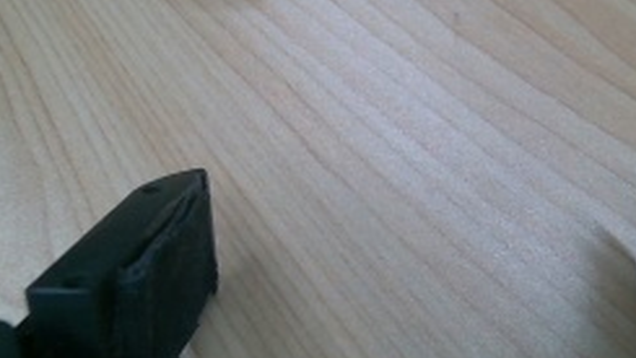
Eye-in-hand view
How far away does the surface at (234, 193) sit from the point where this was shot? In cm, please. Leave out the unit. 11.4
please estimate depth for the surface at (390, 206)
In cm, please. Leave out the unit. 11.0
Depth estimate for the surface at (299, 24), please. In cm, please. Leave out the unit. 13.3
